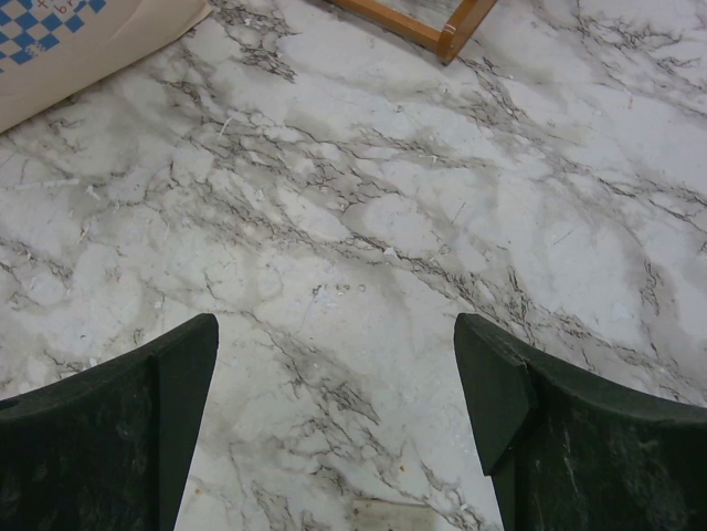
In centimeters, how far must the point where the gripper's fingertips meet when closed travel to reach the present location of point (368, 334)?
18.8

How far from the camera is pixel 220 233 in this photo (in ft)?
1.207

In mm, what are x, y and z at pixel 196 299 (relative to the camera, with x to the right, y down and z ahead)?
(-130, 26, 353)

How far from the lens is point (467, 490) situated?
0.976 ft

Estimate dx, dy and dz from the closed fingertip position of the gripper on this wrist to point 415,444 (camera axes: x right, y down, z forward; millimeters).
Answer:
(50, 107, 160)

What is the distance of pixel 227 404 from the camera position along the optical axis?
328 millimetres

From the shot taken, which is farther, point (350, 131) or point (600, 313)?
point (350, 131)

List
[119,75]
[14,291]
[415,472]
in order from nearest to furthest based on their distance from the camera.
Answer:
1. [415,472]
2. [14,291]
3. [119,75]

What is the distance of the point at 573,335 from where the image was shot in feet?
1.049

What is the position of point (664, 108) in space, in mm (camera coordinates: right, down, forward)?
(262, -135, 365)

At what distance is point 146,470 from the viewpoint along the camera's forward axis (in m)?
0.095

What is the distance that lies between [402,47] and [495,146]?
133 mm

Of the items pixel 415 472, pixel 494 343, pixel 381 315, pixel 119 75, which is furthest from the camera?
pixel 119 75

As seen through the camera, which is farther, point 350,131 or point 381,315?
point 350,131

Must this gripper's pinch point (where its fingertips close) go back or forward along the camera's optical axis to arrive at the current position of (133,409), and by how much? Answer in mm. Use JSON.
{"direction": "back", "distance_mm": 59}

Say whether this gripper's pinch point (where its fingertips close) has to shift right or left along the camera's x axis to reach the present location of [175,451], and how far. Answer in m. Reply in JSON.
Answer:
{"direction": "left", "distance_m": 0.040}

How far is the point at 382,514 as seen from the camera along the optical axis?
0.297m

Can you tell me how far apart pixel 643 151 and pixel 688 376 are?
0.181m

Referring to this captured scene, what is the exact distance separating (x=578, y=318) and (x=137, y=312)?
0.347 m

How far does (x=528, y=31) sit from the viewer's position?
399 mm

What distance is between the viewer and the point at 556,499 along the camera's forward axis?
79mm

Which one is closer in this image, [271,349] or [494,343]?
[494,343]

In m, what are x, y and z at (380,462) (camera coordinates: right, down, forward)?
(0.018, 0.138, 0.307)

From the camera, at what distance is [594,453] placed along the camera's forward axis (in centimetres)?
6.6

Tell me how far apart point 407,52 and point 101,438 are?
0.410 metres

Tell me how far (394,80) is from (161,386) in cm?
36.3

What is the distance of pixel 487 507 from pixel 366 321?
0.153 meters
